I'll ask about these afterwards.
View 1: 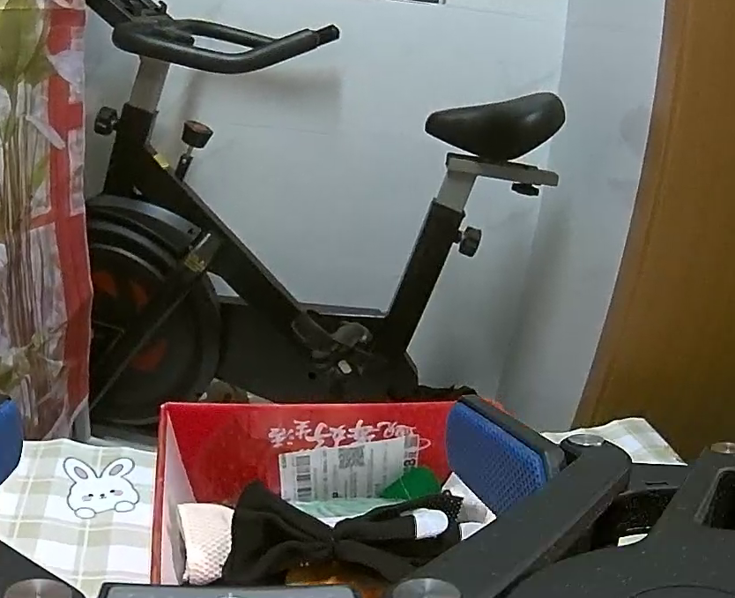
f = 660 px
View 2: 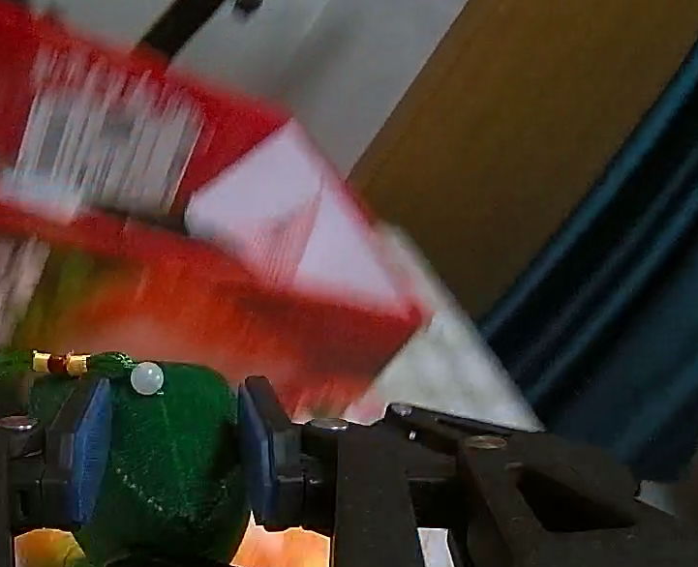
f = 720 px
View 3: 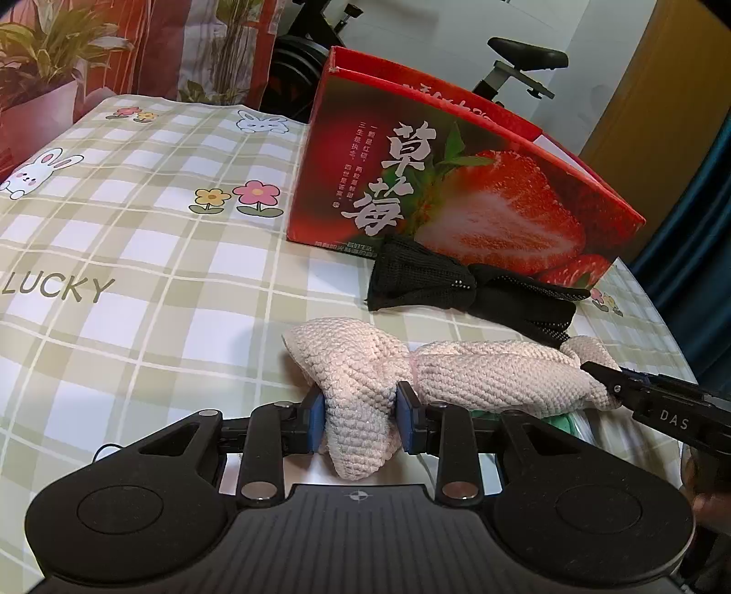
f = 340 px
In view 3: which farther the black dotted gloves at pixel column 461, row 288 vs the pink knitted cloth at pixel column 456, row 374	black dotted gloves
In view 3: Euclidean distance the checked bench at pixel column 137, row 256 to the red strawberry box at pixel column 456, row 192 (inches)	8.7
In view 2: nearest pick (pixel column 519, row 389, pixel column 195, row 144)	pixel column 195, row 144
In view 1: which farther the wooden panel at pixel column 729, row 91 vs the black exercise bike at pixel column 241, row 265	black exercise bike
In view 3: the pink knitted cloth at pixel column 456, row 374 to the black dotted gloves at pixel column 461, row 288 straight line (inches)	3.7
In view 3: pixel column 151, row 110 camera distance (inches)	13.8
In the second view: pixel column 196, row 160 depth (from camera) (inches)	21.6
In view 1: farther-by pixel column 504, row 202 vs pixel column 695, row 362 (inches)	21.7
